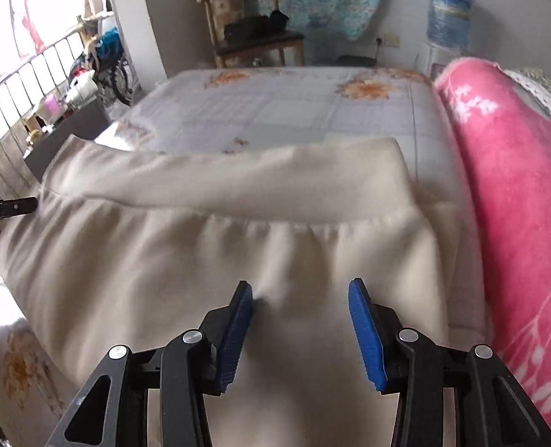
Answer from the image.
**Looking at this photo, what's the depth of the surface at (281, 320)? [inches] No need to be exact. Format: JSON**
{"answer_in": 4}

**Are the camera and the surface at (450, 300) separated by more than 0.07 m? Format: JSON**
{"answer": true}

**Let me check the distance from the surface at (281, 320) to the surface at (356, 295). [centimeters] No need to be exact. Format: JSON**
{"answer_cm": 4}

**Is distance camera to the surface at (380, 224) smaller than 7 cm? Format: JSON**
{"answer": false}

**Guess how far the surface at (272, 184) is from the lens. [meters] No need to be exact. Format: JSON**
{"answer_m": 0.17}

